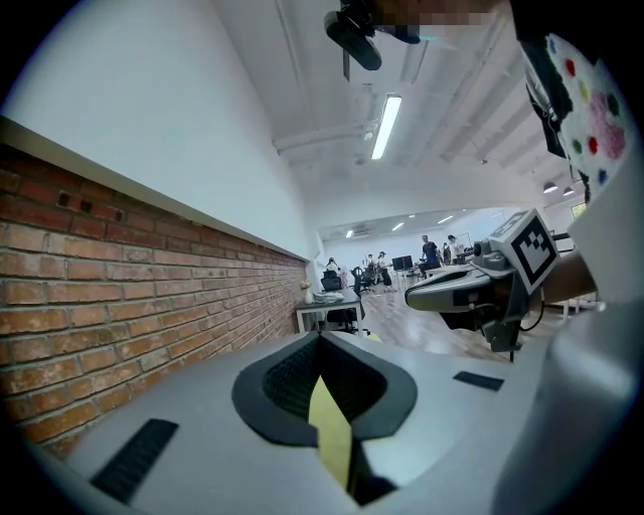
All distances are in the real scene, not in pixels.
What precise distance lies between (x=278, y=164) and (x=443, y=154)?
13.114 ft

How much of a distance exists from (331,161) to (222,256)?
2.776 m

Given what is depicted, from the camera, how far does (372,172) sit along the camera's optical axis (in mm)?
3274

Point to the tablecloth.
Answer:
(329, 427)

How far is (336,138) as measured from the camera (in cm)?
164.4

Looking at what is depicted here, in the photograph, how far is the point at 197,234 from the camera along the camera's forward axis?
0.611m

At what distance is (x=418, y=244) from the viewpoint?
5.077m

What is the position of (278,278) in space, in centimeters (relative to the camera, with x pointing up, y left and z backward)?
(-22.1, 44.7, -160.9)

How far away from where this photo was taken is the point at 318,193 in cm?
343.2

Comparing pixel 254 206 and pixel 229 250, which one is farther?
pixel 254 206

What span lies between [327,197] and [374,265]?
3.142 m

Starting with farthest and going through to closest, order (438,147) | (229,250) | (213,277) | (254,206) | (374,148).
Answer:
(438,147) → (374,148) → (254,206) → (229,250) → (213,277)

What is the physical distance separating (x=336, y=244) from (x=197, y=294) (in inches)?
201.05

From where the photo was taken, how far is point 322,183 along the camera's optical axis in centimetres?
342.4

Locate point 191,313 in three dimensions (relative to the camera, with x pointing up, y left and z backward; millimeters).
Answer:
(-235, 539, -506)

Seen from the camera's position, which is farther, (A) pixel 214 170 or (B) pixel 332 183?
(B) pixel 332 183

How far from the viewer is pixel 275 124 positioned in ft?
5.233

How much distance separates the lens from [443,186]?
3.052 metres
